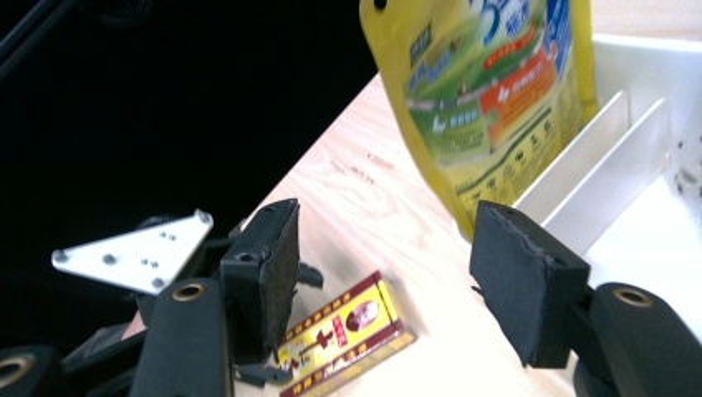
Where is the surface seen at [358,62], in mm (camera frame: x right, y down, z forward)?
(23, -421, 1108)

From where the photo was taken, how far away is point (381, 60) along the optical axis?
132 millimetres

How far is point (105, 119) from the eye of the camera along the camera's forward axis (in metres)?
0.858

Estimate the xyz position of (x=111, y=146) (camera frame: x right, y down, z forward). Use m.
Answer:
(-0.595, -0.130, 0.890)

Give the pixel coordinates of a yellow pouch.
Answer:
(487, 81)

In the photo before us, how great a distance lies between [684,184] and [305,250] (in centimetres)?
32.3

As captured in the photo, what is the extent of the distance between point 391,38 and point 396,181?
257 millimetres

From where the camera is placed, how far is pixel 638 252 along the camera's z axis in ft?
0.721

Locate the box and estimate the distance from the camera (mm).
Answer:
[348,330], 287 mm

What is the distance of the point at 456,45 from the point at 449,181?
64 mm

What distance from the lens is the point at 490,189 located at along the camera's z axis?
7.83 inches

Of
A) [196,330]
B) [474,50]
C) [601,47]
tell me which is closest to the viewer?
[196,330]

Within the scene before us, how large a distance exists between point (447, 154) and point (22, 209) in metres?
1.080

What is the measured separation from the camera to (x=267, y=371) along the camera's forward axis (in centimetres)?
26.5

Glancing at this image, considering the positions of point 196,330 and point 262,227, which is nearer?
point 196,330

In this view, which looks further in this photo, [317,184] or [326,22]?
[326,22]

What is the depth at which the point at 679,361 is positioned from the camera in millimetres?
51

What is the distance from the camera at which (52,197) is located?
87.7 cm

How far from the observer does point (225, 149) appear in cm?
102.4
